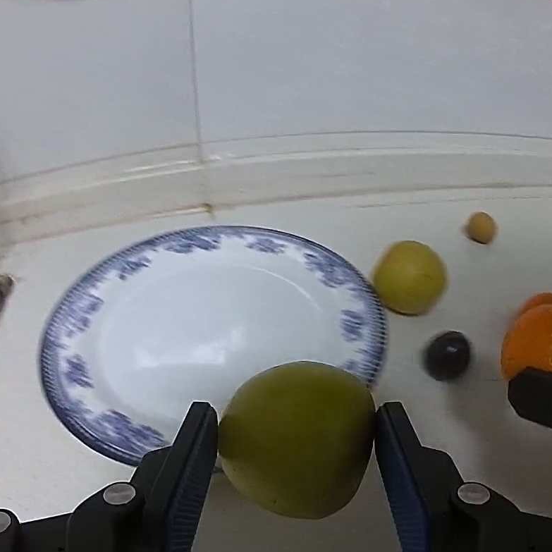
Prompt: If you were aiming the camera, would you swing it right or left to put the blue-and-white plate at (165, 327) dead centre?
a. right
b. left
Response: b

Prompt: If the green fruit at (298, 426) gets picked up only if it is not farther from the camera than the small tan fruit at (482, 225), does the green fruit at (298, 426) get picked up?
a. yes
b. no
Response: a

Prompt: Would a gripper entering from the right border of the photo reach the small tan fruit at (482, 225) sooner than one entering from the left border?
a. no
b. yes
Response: b

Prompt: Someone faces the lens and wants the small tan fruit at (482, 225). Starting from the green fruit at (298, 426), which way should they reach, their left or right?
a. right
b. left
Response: b

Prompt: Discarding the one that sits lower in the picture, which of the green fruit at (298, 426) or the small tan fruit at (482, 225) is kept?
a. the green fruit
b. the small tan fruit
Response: b

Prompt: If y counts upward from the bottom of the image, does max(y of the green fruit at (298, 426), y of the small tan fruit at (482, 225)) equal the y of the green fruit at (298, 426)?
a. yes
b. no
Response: b

